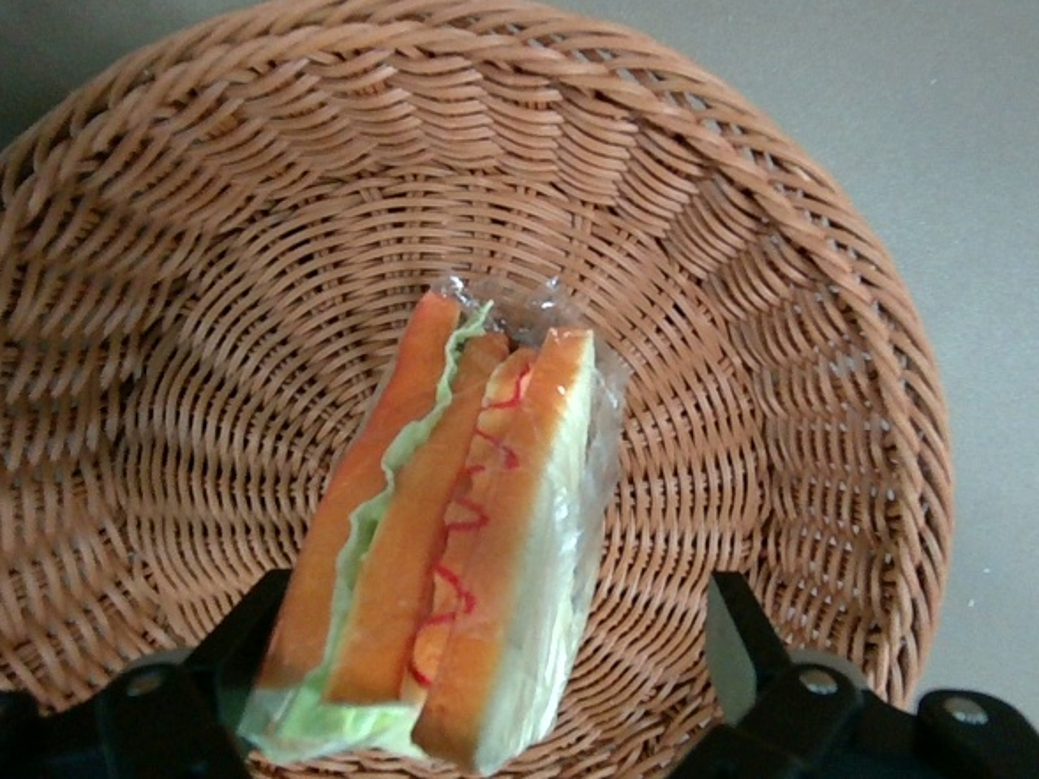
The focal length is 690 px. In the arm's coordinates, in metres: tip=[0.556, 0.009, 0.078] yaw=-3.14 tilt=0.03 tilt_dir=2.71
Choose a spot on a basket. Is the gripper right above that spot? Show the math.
Basket: at (226, 222)
Where the gripper would land: (511, 584)
Error right in the image ≈ -0.087 m
Error up in the image ≈ 0.087 m
Image right, in the arm's axes = (cos(yaw), sin(yaw)) = (cos(-3.14), sin(-3.14)) = (-1.000, -0.002)
Image up, in the arm's axes = (-sin(yaw), cos(yaw)) = (0.002, -1.000)
Move = error right × image right + error up × image up = -0.087 × (-1.000, -0.002) + 0.087 × (0.002, -1.000) = (0.087, -0.087) m
New position = tip + move = (0.556, 0.009) + (0.087, -0.087) = (0.643, -0.078) m
Length of the move = √(0.087² + (-0.087)²) = 0.123 m
Lined up (within 0.02 m)? 0.123 ≥ 0.02, so no
